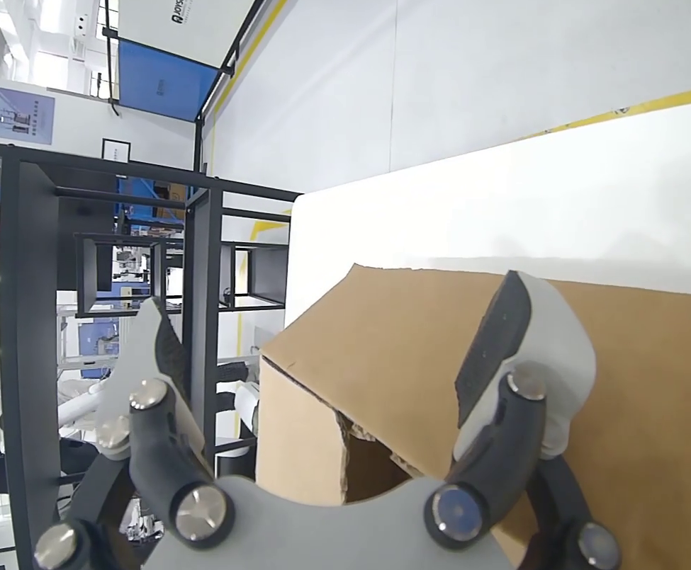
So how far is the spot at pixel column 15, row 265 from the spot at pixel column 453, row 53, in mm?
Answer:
About 1327 mm apart.
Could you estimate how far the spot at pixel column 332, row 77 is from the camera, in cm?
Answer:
Maybe 173.3 cm.
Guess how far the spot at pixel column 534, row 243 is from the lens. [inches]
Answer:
Approximately 9.8 in.
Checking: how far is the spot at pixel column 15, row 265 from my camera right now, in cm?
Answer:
56.4 cm from the camera.
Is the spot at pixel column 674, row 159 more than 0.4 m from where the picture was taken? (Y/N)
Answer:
N.
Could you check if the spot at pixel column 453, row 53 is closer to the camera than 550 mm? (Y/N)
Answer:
N.
